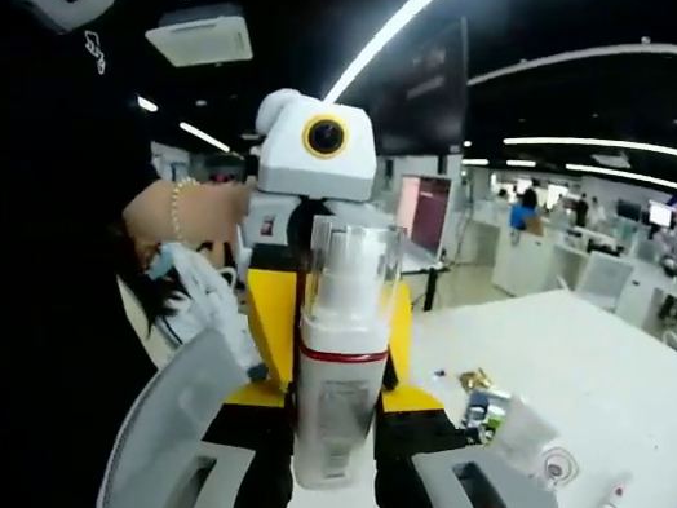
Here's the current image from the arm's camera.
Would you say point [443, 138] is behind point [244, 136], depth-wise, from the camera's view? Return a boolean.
False
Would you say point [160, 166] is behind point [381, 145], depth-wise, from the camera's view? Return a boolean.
True
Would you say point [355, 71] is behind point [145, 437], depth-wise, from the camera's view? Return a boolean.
True
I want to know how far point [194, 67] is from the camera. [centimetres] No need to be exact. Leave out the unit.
273
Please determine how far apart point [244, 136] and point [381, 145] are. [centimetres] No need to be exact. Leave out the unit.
487
